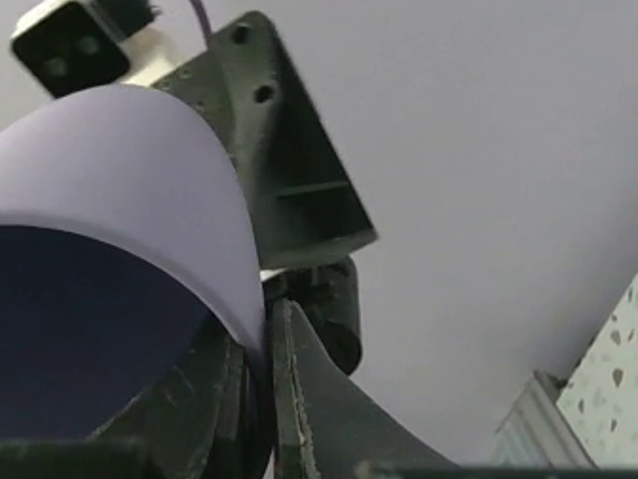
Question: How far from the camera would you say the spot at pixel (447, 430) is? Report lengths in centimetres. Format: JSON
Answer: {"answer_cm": 92.3}

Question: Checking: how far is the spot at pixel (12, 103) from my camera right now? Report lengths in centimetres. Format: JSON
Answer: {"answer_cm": 69.7}

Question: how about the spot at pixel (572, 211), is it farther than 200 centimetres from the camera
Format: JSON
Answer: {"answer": false}

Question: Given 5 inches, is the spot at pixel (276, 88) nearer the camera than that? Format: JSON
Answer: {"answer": false}

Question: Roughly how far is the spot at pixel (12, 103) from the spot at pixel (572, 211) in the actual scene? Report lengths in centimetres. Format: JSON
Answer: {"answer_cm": 58.4}

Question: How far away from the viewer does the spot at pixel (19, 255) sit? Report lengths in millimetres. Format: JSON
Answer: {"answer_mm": 168}

